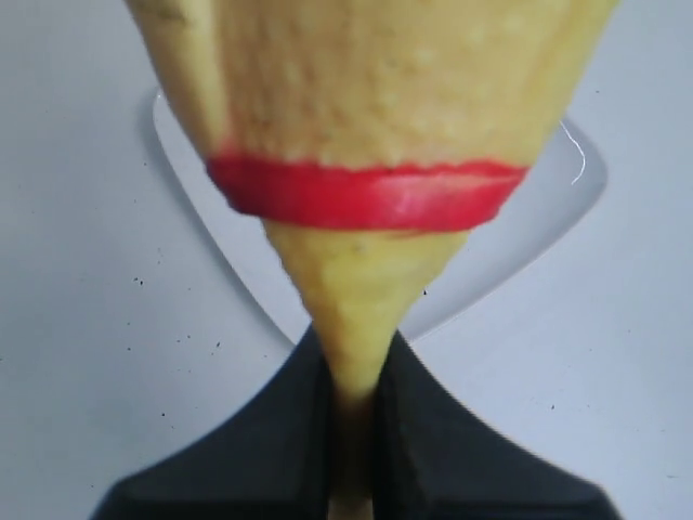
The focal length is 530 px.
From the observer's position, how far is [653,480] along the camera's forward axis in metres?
0.30

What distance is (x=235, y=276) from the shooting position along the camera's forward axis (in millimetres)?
333

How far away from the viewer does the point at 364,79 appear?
65mm

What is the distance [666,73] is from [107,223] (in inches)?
16.06

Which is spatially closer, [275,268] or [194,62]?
[194,62]

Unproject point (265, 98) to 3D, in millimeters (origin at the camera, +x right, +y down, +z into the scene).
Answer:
(-10, -18, 68)

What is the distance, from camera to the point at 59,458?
0.29 metres

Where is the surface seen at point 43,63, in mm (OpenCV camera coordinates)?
(-218, -127, 389)

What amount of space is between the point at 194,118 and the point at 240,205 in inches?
0.53

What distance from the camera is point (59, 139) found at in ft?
1.20

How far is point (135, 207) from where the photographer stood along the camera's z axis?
0.35 metres

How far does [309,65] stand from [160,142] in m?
0.33

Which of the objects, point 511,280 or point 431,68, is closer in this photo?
point 431,68

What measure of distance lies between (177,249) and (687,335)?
0.32 metres

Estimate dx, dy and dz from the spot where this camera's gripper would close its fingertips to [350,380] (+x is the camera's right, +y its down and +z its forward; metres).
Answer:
(-0.001, -0.010, -0.031)

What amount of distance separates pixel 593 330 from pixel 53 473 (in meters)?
0.32

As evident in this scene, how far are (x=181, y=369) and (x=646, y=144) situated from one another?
342mm

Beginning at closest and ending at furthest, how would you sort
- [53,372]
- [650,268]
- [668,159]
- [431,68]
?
[431,68] → [53,372] → [650,268] → [668,159]

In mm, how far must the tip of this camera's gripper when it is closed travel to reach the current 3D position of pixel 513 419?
221

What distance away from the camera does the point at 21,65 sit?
38.8cm

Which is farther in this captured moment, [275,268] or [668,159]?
[668,159]

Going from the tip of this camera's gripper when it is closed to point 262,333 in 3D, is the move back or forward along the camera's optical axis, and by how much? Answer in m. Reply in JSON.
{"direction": "forward", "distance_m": 0.201}

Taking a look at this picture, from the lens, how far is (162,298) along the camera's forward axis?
1.075 feet

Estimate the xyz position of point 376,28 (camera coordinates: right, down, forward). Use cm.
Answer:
(0.4, -2.5, 6.3)

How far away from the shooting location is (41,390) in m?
0.31

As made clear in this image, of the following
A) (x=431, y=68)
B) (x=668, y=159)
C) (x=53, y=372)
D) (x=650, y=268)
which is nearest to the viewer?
(x=431, y=68)

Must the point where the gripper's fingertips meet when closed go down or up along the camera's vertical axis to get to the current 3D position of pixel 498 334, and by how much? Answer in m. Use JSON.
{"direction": "down", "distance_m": 0.024}
